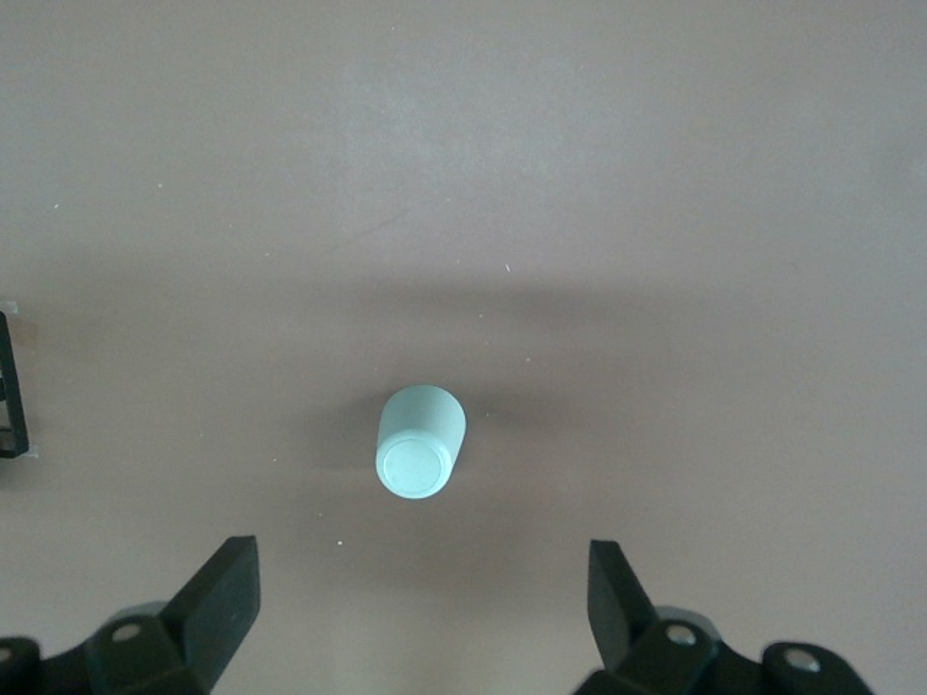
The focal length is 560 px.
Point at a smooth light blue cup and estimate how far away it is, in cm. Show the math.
Position in the image: (423, 420)
Opposite edges: (380, 431), (458, 452)
Size in the image = √((458 − 380)² + (452 − 431)²) = 81 px
Real size ≈ 6.2 cm
Depth = focal length × real size / size in the image = 560 × 6.2 / 81 = 42.9 cm
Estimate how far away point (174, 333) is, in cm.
47.8
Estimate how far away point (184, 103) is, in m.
0.431
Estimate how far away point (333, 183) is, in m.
0.445
